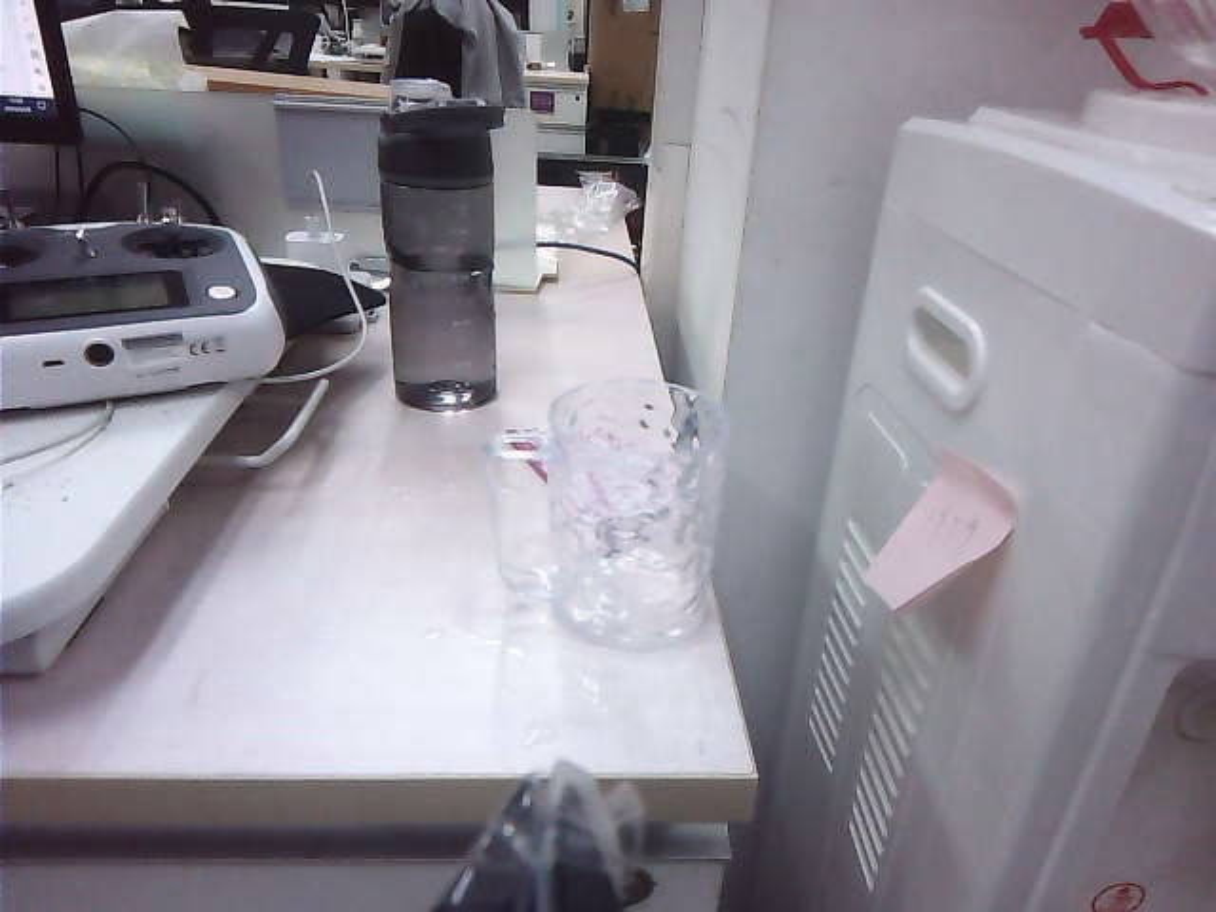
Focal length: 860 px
the dark bottle width (real): 6.6 cm
the dark bottle actual length: 19.4 cm
range the dark bottle at (439, 249) to the plastic mug at (627, 510): 28.1 cm
distance from camera to the dark bottle: 54.9 cm
